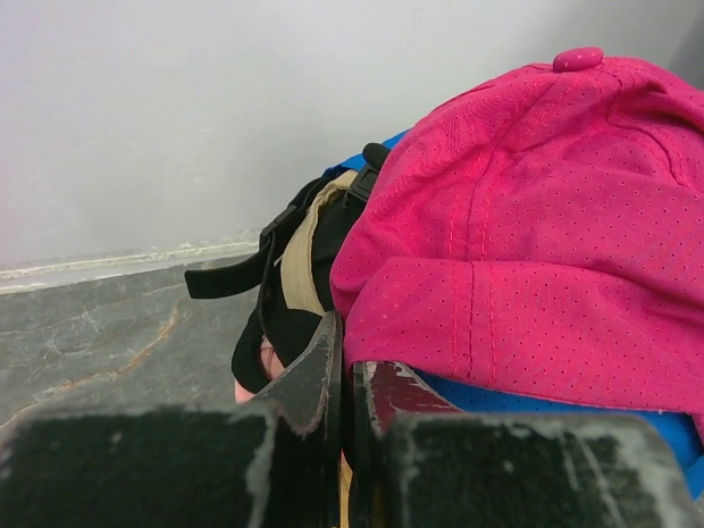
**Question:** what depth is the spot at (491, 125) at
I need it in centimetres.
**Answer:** About 14 centimetres.

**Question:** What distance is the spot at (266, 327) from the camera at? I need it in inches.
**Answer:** About 7 inches.

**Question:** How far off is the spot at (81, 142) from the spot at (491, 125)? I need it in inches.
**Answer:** About 14 inches.

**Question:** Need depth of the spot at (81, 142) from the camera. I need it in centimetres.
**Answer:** About 36 centimetres.

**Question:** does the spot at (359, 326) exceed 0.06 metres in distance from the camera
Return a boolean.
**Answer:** True

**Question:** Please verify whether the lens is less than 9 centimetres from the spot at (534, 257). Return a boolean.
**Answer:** False

